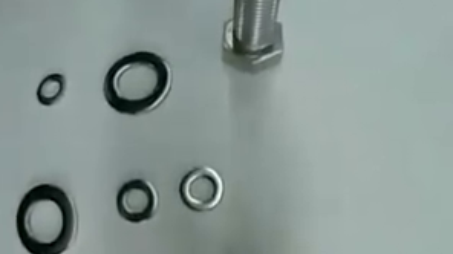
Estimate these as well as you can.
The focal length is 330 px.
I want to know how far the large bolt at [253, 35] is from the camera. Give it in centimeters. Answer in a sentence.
From the lens, the large bolt at [253, 35] is about 14.0 cm away.
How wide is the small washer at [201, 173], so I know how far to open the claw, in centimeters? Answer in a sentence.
The breadth of the small washer at [201, 173] is about 1.9 cm.
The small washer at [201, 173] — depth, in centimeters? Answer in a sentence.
Relative to the camera, the small washer at [201, 173] sits at a depth of 14.3 cm.
